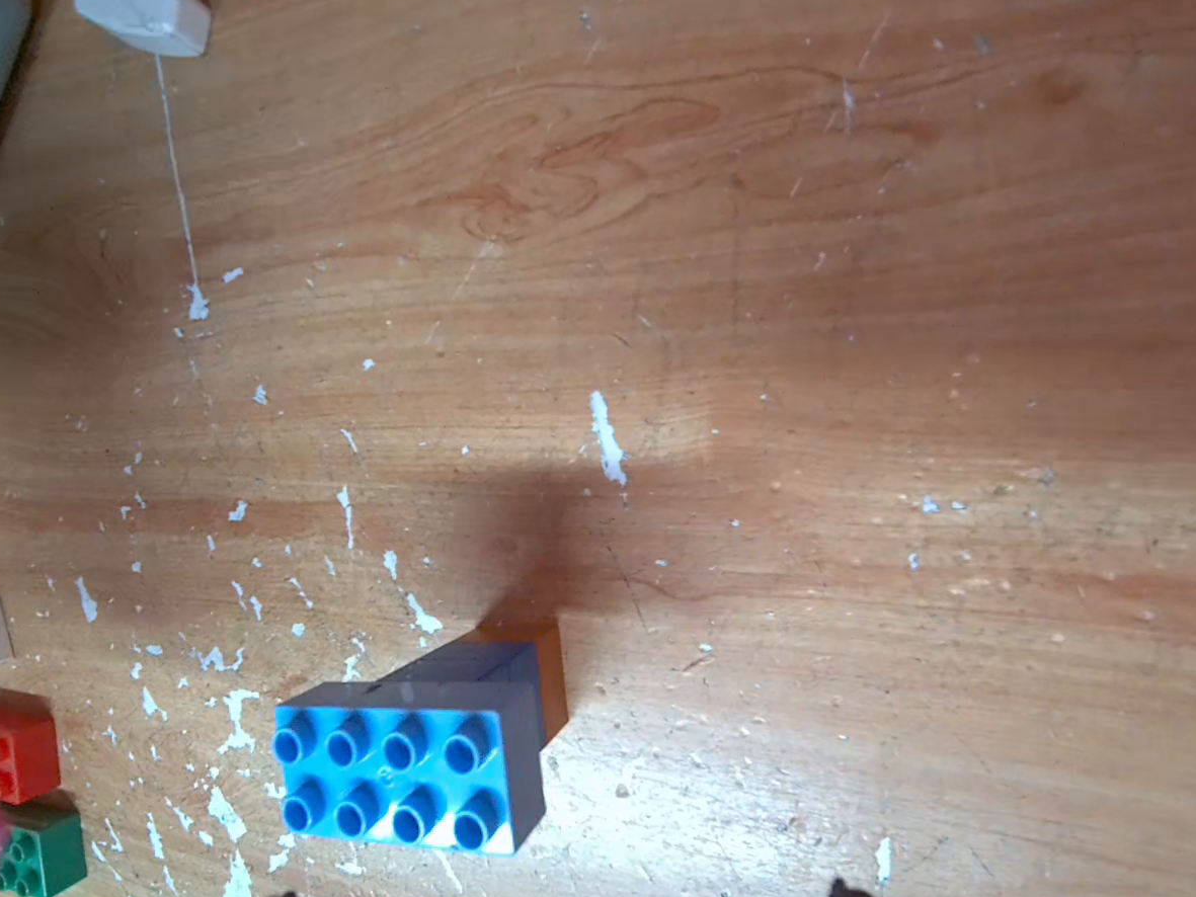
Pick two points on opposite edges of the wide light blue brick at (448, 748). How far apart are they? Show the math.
Actual size ≈ 6.7 cm
Edges: (273, 748), (543, 748)
Apparent size = 543 - 273 = 270 px
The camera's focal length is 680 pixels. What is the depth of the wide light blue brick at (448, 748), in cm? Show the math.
Distance from the camera = focal length * actual size / apparent size = 680 * 6.7 / 270 = 16.9 cm
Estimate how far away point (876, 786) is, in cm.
19.5
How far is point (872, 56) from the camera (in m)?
0.175
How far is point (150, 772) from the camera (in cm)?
30.7
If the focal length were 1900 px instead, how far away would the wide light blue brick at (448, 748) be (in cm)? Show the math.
Distance from the camera = focal length * actual size / apparent size = 1900 * 6.7 / 270 = 47.1 cm
